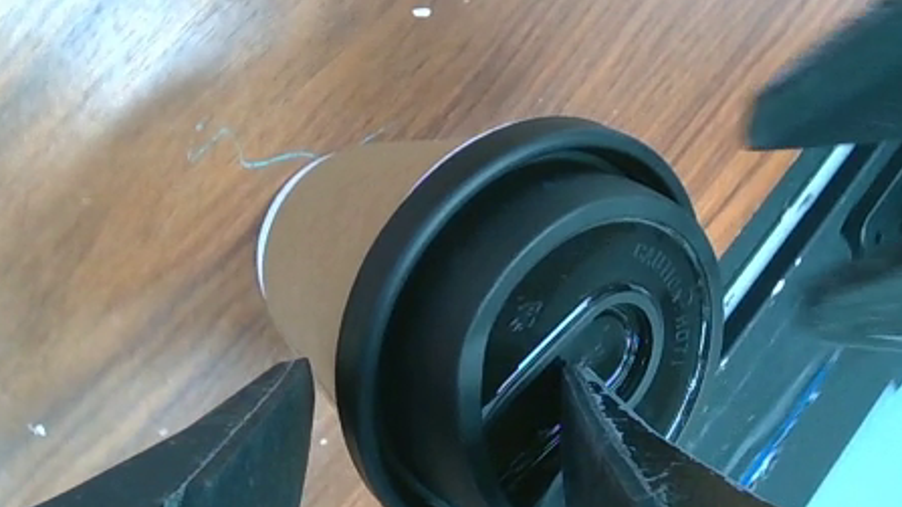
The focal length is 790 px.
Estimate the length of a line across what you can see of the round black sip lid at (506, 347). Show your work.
Actual size ≈ 8.5 cm
Opposite edges: (370, 487), (674, 177)
Size in pixels = √((674 − 370)² + (487 − 177)²) = 434 px
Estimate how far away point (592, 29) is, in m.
0.26
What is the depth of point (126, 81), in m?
0.19
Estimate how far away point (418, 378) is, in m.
0.13
